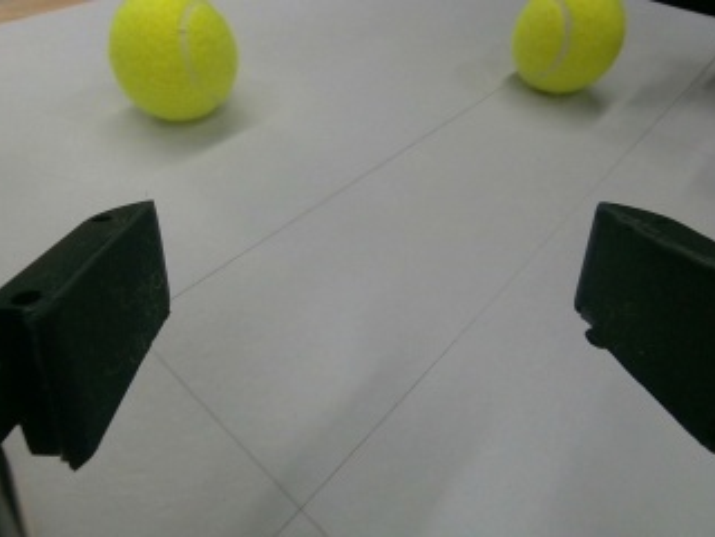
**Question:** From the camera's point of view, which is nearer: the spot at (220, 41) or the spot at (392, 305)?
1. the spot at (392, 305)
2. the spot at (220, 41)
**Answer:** 1

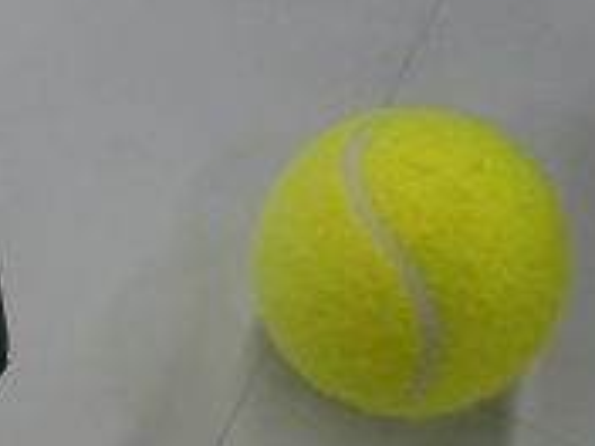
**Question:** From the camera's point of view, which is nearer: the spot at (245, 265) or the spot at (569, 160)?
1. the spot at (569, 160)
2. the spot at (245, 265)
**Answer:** 2

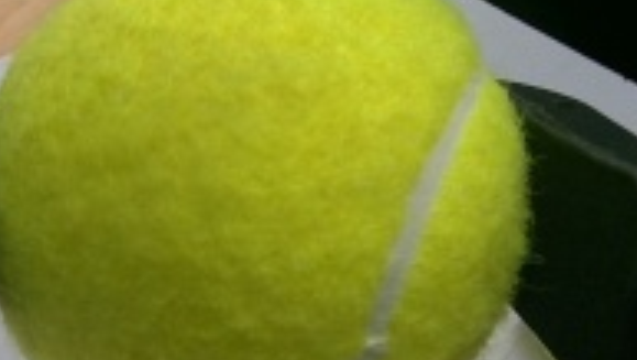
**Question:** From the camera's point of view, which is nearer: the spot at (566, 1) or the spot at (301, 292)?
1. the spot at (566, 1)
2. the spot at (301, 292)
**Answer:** 2

